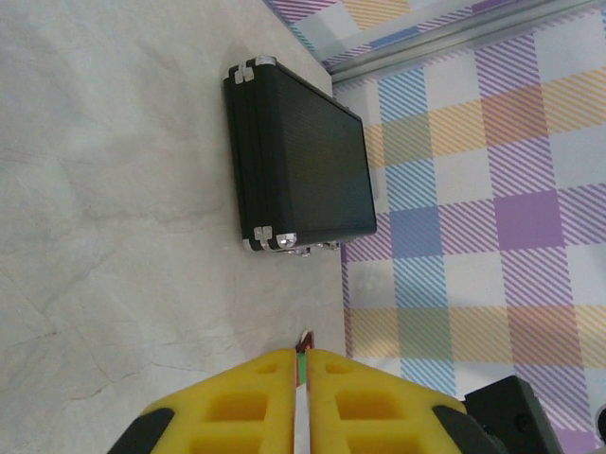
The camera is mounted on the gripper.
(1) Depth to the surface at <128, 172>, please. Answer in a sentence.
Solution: That's 0.300 metres.
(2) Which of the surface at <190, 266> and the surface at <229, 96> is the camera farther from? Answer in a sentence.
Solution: The surface at <229, 96> is the farther one.
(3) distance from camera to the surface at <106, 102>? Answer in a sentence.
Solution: Its depth is about 0.288 metres.
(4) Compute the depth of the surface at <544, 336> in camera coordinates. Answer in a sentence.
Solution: The depth is 0.553 metres.
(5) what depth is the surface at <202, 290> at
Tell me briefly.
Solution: 0.357 metres.
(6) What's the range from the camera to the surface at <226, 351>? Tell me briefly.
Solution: Somewhere near 0.377 metres.
